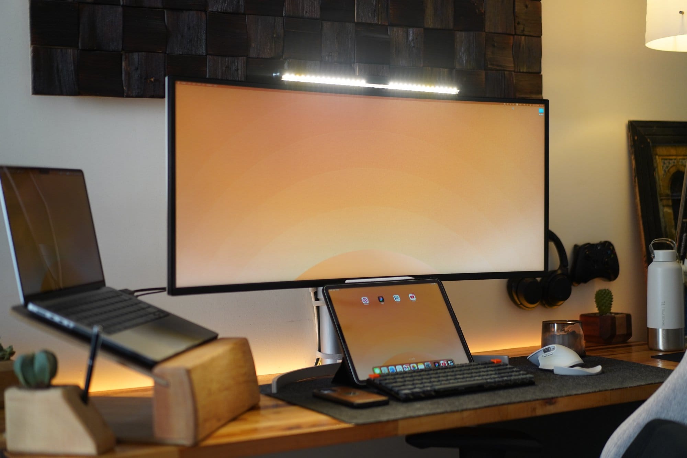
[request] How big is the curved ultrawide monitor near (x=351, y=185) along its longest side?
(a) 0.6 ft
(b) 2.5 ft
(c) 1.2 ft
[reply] b
